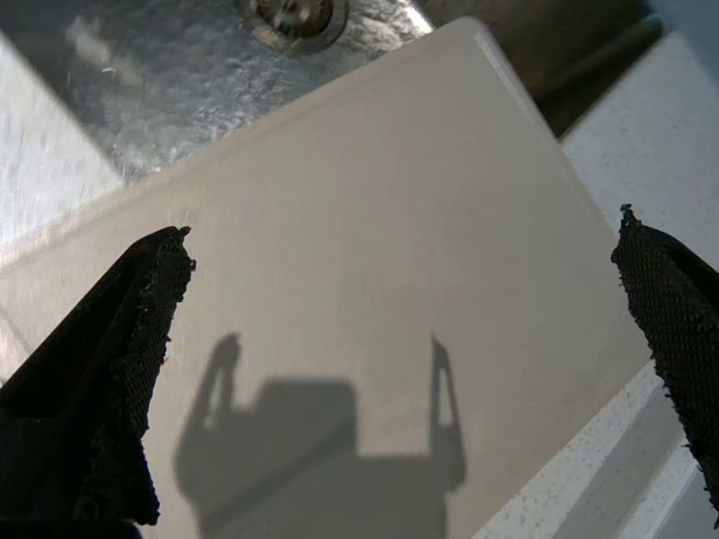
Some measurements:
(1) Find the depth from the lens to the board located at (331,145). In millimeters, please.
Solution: 281mm.
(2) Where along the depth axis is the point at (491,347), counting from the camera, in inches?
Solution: 11.9in.
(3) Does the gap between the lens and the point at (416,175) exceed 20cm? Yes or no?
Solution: Yes.
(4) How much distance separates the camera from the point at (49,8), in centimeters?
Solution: 46.6cm.
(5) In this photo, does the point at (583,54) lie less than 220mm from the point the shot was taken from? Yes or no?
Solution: No.
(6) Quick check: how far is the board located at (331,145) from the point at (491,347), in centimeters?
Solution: 13.4cm.
